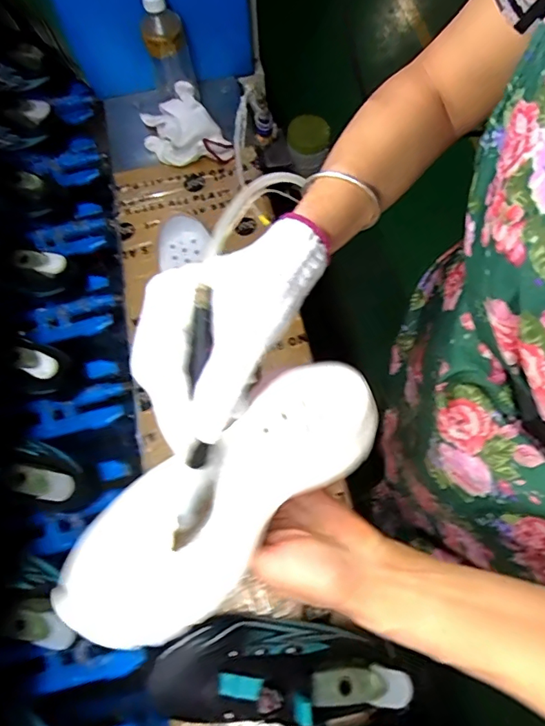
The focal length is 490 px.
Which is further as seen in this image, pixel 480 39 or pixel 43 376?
pixel 43 376

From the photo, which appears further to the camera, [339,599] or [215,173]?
[215,173]

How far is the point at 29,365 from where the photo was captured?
58.7 cm

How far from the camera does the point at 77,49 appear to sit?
0.733 m

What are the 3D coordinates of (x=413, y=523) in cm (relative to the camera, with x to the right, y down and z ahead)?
(18.1, 20.4, 65.1)

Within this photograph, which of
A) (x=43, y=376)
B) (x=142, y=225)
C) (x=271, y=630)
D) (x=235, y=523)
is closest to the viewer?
(x=235, y=523)

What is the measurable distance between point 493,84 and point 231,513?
1.122ft

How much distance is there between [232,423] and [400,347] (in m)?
0.268

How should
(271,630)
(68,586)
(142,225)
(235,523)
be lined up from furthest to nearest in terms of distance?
(142,225)
(271,630)
(235,523)
(68,586)

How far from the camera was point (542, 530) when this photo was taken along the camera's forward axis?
0.361 metres

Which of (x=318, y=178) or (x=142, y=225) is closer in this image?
(x=318, y=178)

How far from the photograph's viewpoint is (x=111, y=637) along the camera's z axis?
280 mm

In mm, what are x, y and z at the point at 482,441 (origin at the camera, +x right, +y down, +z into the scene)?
(150, 55, 353)

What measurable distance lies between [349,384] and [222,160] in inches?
20.87

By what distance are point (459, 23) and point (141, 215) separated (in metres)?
0.532

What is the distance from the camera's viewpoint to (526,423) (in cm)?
34.3

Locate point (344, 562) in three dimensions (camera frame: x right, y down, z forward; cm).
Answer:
(4.6, 12.4, 32.1)

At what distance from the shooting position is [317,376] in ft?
1.205

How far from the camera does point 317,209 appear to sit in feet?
1.048

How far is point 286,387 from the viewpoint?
0.369m

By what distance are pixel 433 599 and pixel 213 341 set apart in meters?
0.206

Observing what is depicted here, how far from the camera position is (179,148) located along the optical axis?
73.5 centimetres

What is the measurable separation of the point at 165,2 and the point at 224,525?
69.2 centimetres
